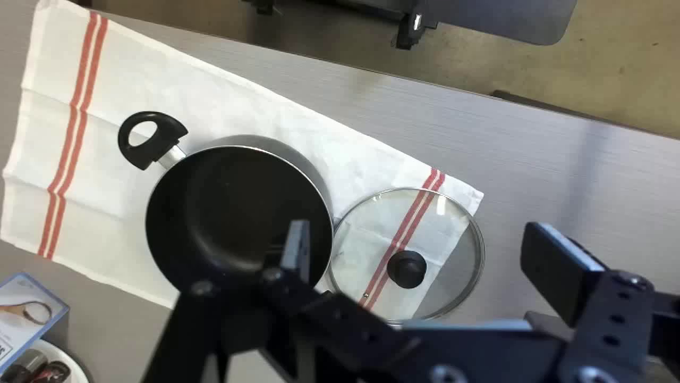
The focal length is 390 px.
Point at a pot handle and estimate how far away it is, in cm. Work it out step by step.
Position in the image: (145, 153)
Edges: (125, 157), (168, 115)
Span in pixels = √((168 - 125)² + (157 - 115)²) = 60 px
Actual span ≈ 7.6 cm
Distance = focal length × actual span / span in pixels = 390 × 7.6 / 60 = 49.4 cm
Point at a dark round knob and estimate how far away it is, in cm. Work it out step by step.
Position in the image: (407, 265)
Edges: (393, 254), (421, 282)
Span in pixels = √((421 - 393)² + (282 - 254)²) = 40 px
Actual span ≈ 5.8 cm
Distance = focal length × actual span / span in pixels = 390 × 5.8 / 40 = 56.5 cm
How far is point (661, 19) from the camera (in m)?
1.281
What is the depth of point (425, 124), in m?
0.558
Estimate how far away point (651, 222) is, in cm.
59.0
